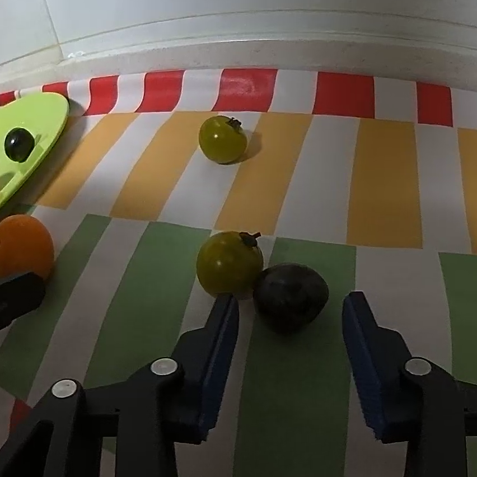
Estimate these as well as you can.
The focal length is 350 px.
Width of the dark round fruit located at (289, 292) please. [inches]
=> 1.0 inches or so.
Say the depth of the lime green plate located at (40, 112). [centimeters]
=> Around 25.1 centimeters.
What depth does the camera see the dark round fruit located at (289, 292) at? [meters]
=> Roughly 0.119 meters.
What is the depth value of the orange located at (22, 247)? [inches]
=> 5.1 inches, roughly.
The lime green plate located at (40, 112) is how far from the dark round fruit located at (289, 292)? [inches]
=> Close to 11.5 inches.
